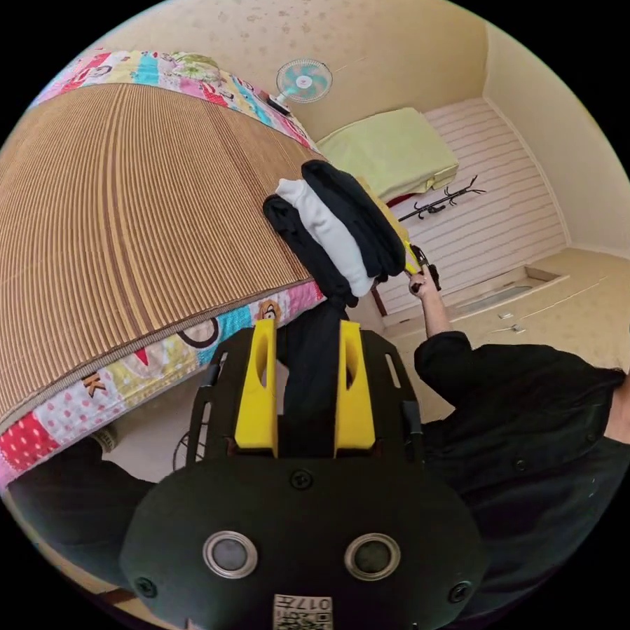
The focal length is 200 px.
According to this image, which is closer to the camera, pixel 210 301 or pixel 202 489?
pixel 202 489

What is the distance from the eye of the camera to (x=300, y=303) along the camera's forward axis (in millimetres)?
324

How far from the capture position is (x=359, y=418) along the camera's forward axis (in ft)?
0.223

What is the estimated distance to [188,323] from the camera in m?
0.170

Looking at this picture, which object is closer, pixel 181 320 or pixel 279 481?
pixel 279 481

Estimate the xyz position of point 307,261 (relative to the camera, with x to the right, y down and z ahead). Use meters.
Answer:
(-0.013, -0.094, 0.344)

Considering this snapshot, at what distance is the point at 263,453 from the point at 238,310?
0.190m

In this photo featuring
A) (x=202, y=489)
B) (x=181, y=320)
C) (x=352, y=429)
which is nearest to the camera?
(x=202, y=489)

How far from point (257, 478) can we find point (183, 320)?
17.1cm

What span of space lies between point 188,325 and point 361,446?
0.184 m

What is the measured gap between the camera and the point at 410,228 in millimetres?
1930

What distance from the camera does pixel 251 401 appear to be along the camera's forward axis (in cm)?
7.1

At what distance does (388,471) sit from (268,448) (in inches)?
1.58

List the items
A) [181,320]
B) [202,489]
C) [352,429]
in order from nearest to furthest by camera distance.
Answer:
[202,489]
[352,429]
[181,320]

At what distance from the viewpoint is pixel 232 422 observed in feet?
0.207

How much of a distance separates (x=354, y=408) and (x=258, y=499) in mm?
47

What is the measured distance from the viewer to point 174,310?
0.161m

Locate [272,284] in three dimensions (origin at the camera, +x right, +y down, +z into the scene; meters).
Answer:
(-0.060, -0.043, 0.276)

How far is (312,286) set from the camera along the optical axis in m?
0.359

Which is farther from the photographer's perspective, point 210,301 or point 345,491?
point 210,301

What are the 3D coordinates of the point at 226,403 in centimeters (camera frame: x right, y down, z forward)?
(-3.5, 3.5, 6.9)

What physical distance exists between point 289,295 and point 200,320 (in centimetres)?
15.0

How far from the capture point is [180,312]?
0.165 m
